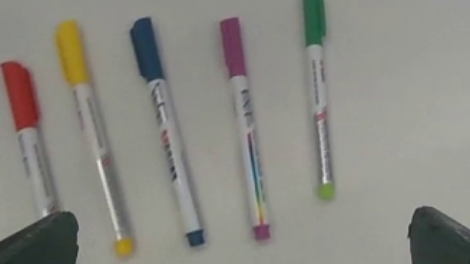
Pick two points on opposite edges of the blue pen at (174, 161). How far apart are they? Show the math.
Physical size: about 14.0 cm
Opposite edges: (139, 20), (195, 246)
Size in pixels = sqrt((195 - 139)^2 + (246 - 20)^2) = 233 px
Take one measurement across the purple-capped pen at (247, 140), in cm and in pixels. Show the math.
Physical size: about 13.8 cm
Opposite edges: (229, 19), (262, 239)
Size in pixels = sqrt((262 - 229)^2 + (239 - 19)^2) = 222 px
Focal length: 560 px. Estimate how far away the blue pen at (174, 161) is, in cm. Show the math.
Distance = focal length * physical size / size in pixels = 560 * 14.0 / 233 = 33.6 cm
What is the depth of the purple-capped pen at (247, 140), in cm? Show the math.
Distance = focal length * physical size / size in pixels = 560 * 13.8 / 222 = 34.8 cm
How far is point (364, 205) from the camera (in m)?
0.343
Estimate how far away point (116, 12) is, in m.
0.350
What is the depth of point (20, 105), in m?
0.308
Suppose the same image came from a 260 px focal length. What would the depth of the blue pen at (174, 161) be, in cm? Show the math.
Distance = focal length * physical size / size in pixels = 260 * 14.0 / 233 = 15.6 cm
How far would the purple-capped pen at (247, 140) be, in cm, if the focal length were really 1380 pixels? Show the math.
Distance = focal length * physical size / size in pixels = 1380 * 13.8 / 222 = 85.8 cm
